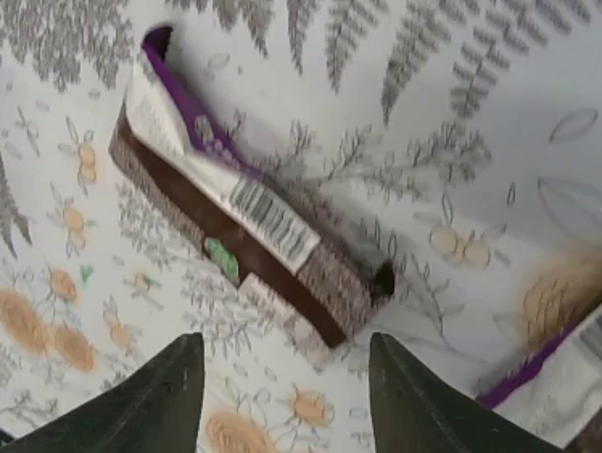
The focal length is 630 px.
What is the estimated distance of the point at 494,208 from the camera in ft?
0.59

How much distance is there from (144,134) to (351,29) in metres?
0.07

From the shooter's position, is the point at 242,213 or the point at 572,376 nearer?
the point at 572,376

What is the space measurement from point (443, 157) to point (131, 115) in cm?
9.9

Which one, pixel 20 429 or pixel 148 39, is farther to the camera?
pixel 20 429

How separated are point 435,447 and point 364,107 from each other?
0.12 m

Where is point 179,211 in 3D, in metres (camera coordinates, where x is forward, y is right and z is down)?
(0.219, -0.042, -0.005)

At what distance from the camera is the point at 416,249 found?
0.649ft

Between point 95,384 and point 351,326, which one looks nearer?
point 351,326

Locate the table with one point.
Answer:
(279, 347)

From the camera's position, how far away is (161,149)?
0.20 metres

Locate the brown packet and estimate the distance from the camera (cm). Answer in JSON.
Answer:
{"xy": [250, 211], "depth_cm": 19.9}

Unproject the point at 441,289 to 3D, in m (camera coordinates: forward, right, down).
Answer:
(0.199, 0.044, 0.020)

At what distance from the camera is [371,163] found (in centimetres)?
19.4

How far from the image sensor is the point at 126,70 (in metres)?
0.23

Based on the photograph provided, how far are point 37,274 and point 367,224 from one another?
7.54 inches

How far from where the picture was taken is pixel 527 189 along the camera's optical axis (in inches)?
6.81

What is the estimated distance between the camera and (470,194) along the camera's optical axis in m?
0.18

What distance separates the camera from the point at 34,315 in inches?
13.07
